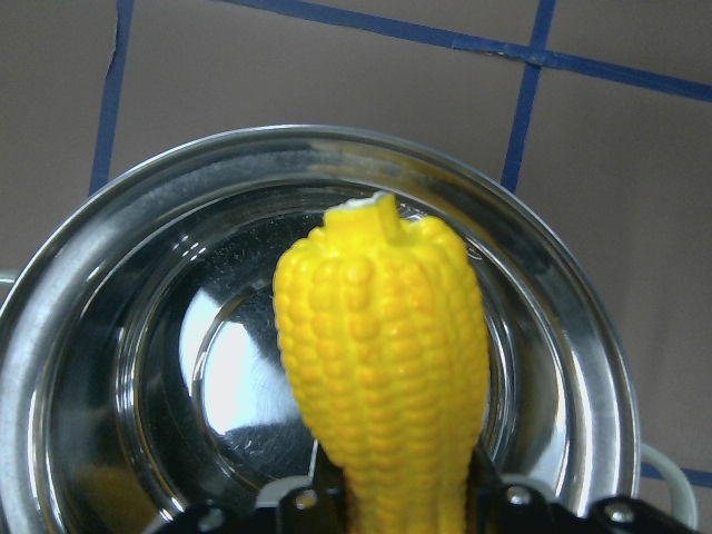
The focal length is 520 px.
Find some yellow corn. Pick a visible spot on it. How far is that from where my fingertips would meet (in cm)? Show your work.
Where the fingertips would meet: at (396, 454), depth ≈ 16.0 cm
Yellow corn: at (379, 300), depth ≈ 12.3 cm
Forward = object depth - fingertip depth = 12.3 - 16.0 = -3.7 cm
Right of the fingertips ≈ -0.7 cm
Down from the fingertips ≈ -5.0 cm
Total distance = √(forward² + right² + down²) = √((-3.7)² + (-0.7)² + (-5.0)²) = 6.3 cm
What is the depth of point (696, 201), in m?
0.32
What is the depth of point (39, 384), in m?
0.19
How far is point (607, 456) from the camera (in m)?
0.19
